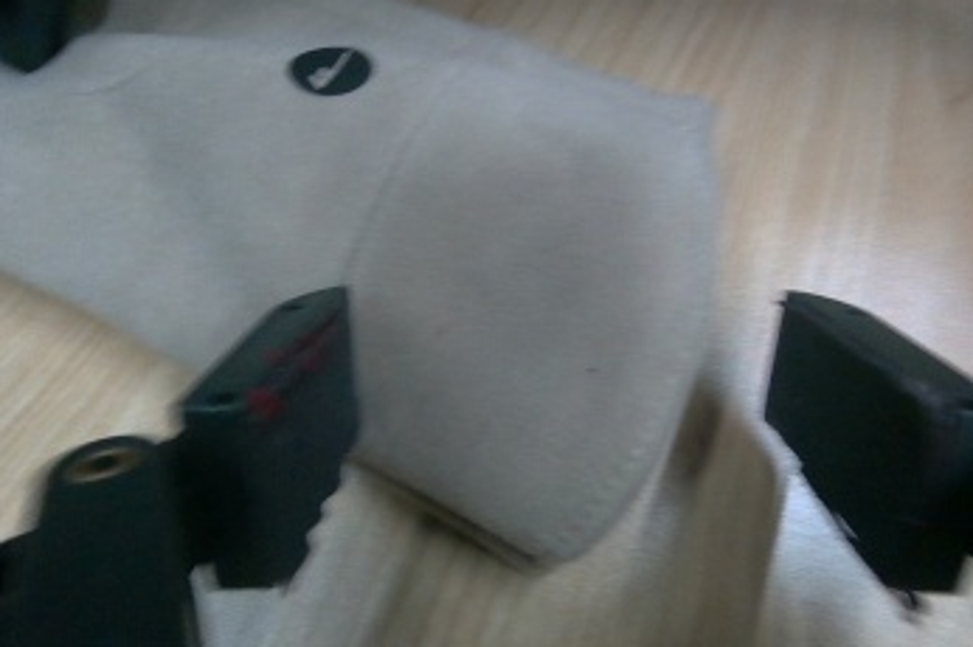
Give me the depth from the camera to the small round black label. Roughly 0.10 m.
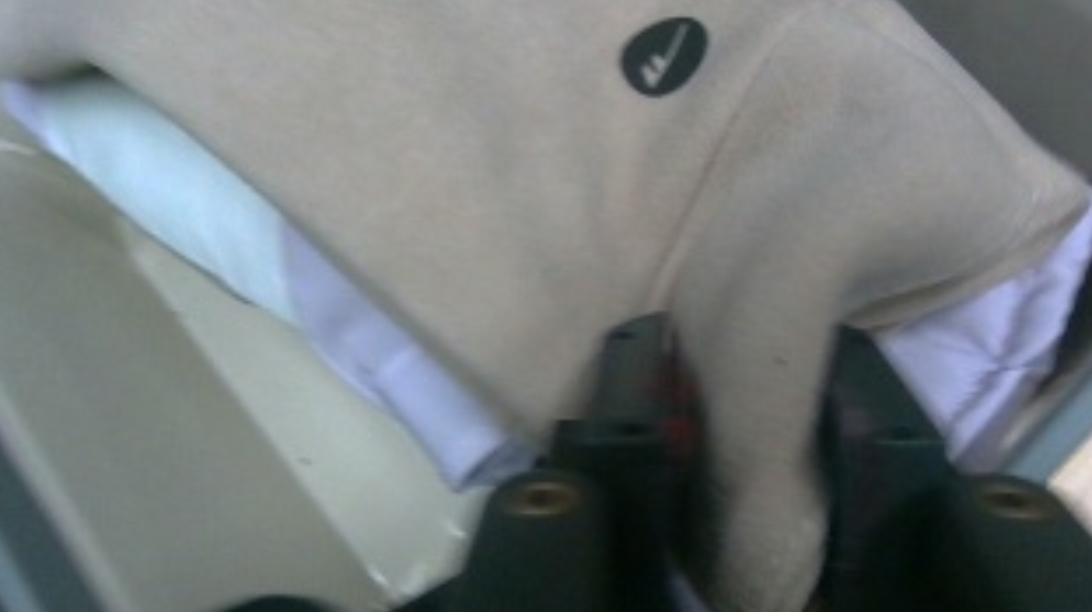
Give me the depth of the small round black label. Roughly 0.11 m.
